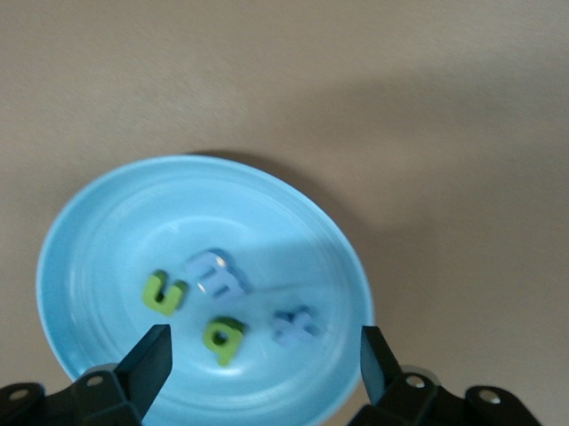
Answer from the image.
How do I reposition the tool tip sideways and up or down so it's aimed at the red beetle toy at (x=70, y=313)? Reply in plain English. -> This photo doesn't show any red beetle toy.
Report the distance the blue plate at (x=89, y=230) lies ahead of the fingertips along the gripper's heading. Reply in plain English. -> 4.5cm ahead.
